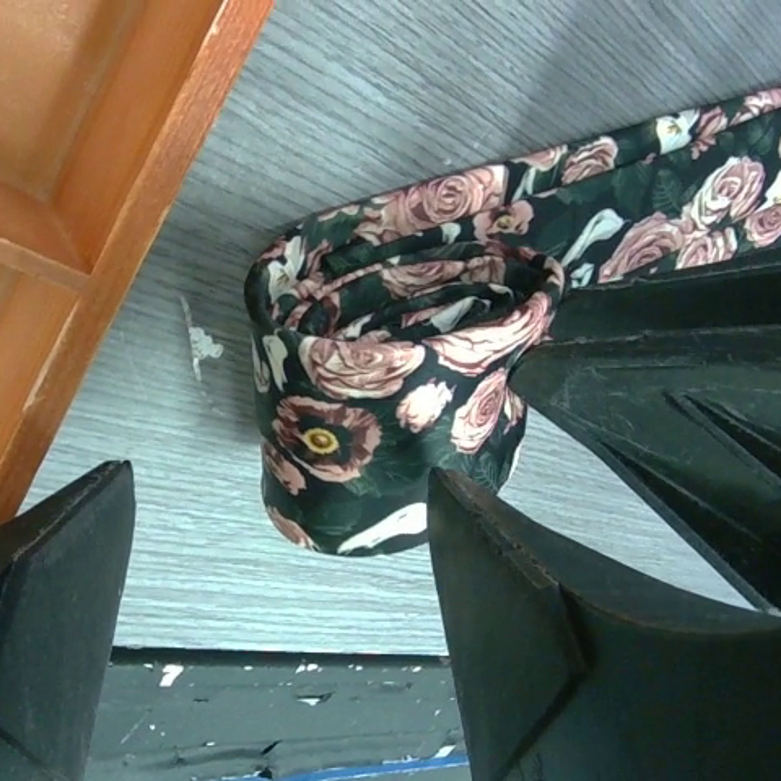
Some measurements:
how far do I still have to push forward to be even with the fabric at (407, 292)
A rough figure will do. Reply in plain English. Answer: Along the tool axis, the fabric at (407, 292) sits beyond the tool tip by 5 cm.
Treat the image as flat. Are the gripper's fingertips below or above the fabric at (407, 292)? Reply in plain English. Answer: The gripper's fingertips appear below the fabric at (407, 292) in the image.
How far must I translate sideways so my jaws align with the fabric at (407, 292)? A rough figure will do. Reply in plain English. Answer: Measured left/right from the fingertips, the fabric at (407, 292) sits 3 cm to the right.
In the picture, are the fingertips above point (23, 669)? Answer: Yes.
